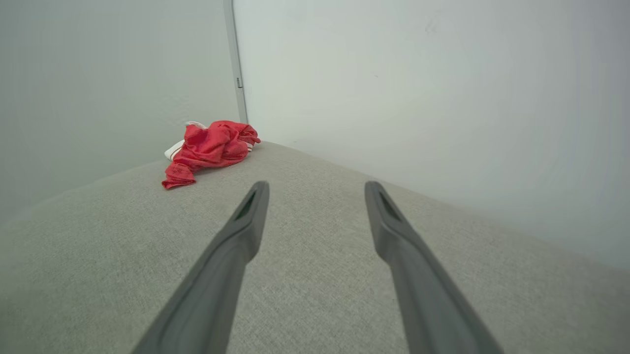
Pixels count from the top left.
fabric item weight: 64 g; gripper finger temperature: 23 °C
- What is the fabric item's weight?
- 64 g
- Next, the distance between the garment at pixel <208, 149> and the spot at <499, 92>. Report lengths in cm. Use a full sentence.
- The real-world distance between the garment at pixel <208, 149> and the spot at <499, 92> is approximately 50.2 cm.
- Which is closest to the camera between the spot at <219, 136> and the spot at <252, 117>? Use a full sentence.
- Comparing the spot at <219, 136> and the spot at <252, 117>, the smaller distance from the camera belongs to the spot at <219, 136>.
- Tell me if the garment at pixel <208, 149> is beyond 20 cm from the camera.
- Yep
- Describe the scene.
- A crumpled red and white piece of fabric lies on a grey, carpet-like surface near a corner, with plain pale walls behind it. Two dark grey gripper fingers reach in from the bottom of the view. The rest of the surface is empty.
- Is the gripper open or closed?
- The gripper is open, with a gap between its fingers.
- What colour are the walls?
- Pale grey-white
